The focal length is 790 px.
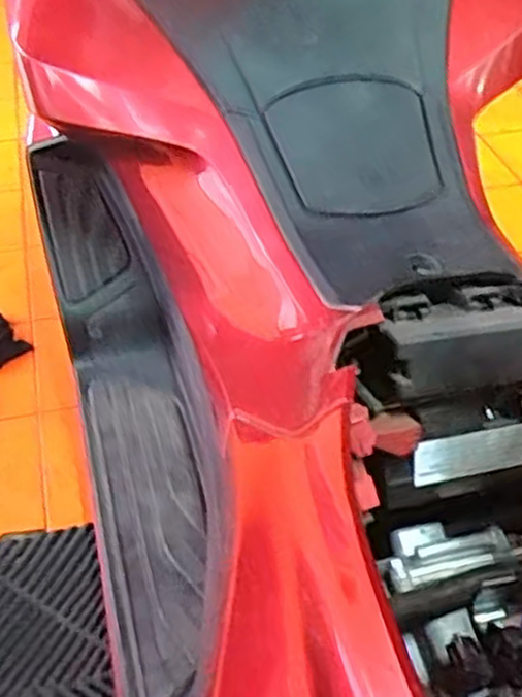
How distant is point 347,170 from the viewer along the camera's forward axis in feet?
1.904

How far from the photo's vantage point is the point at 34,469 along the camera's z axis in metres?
1.098

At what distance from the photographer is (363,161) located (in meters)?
0.587

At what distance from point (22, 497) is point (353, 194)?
703 mm

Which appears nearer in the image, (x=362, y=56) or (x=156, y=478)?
(x=362, y=56)

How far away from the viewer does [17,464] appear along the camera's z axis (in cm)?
109.9

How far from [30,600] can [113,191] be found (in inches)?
19.78

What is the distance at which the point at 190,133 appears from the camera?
597 millimetres

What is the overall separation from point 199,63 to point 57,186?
11.79 inches

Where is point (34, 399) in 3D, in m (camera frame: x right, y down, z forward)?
(-0.345, 0.078, 1.190)

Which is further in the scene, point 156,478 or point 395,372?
point 156,478

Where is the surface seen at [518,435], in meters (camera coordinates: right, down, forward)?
(0.160, 0.053, 0.511)

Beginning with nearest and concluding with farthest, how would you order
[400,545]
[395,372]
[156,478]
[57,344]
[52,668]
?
[395,372] < [400,545] < [156,478] < [52,668] < [57,344]

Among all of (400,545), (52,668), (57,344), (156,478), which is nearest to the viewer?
(400,545)

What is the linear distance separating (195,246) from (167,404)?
0.255 metres

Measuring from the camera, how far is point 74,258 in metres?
0.853

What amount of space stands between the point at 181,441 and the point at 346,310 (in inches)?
13.42

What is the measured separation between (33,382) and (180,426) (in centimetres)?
50.6

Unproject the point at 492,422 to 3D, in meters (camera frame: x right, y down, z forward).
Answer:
(0.144, 0.045, 0.507)

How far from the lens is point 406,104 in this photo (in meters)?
0.616

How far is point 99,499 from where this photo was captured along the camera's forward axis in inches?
29.59

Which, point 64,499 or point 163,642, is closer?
point 163,642

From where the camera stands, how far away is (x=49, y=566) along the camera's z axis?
38.91 inches
